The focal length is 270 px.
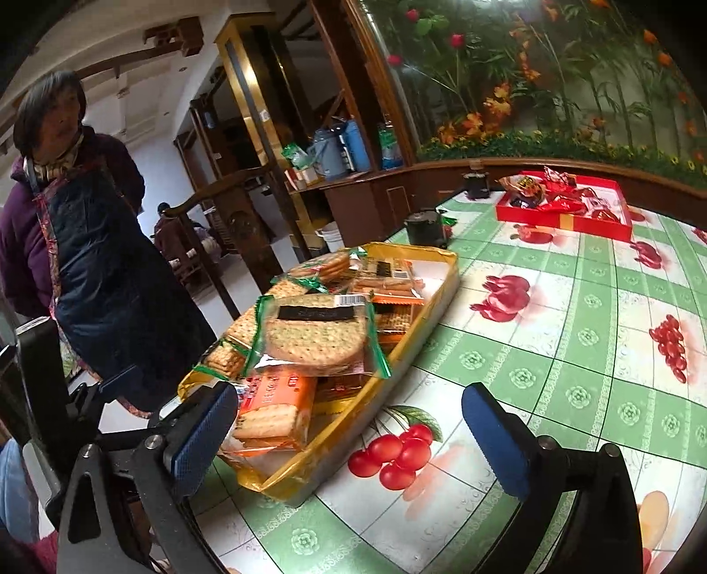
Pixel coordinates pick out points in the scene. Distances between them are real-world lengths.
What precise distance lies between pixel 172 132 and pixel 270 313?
17.855 feet

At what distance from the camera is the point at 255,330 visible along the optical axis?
0.215 meters

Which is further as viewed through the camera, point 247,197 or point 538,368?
point 247,197

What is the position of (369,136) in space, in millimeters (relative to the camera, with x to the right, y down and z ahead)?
(119, -1003, 1390)

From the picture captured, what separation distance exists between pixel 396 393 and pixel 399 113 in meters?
1.490

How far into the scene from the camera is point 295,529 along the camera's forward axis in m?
0.137

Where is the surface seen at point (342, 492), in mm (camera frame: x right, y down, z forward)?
(-5, 130, 156)

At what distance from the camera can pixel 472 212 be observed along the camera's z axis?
49.0 centimetres

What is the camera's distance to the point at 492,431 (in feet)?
0.234

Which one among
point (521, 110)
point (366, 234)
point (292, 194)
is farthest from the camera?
point (292, 194)

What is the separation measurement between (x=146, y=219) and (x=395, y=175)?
14.160ft

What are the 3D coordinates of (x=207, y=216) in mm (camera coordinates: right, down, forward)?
(-2506, -1566, 4155)

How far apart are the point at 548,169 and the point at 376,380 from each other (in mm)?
620

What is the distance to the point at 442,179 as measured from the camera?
1265 mm

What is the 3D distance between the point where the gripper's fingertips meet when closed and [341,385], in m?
0.093

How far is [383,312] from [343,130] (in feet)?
5.651

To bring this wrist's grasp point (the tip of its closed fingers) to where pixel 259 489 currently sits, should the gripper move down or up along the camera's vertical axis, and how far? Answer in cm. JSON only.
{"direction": "down", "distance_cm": 7.3}

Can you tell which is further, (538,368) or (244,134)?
(244,134)

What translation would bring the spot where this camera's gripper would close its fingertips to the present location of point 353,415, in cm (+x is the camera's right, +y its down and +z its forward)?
(0.2, 3.6, 3.8)

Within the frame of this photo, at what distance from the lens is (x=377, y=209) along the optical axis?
1501 millimetres

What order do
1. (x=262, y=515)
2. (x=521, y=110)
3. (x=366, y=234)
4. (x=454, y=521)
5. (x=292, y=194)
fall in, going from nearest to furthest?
(x=454, y=521), (x=262, y=515), (x=521, y=110), (x=366, y=234), (x=292, y=194)

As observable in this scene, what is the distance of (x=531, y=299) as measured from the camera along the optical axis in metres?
0.246

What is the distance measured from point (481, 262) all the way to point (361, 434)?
0.888 ft

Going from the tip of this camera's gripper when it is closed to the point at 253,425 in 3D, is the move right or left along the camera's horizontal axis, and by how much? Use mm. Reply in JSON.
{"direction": "left", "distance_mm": 67}

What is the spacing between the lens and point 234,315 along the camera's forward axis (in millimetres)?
925

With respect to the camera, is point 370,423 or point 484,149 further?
point 484,149

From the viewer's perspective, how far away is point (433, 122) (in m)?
1.165
